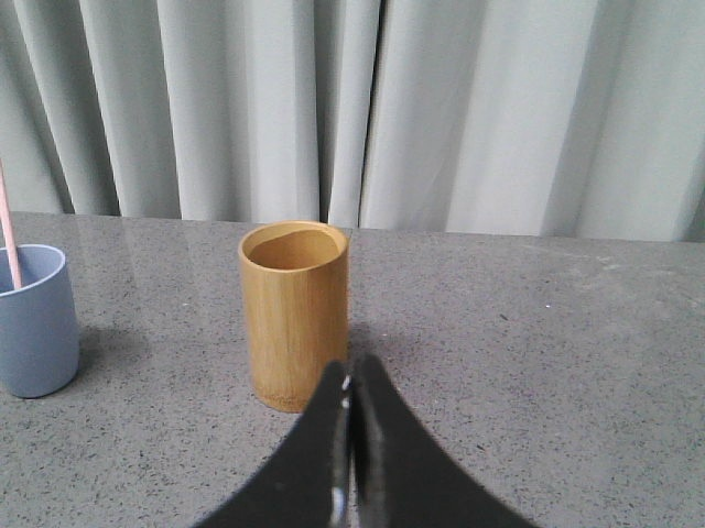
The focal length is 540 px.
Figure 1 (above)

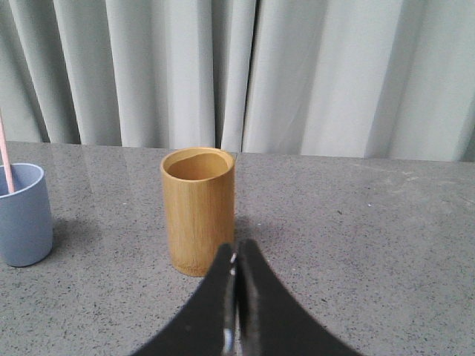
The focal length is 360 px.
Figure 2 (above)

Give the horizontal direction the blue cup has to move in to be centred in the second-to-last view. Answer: right
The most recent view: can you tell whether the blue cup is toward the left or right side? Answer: left
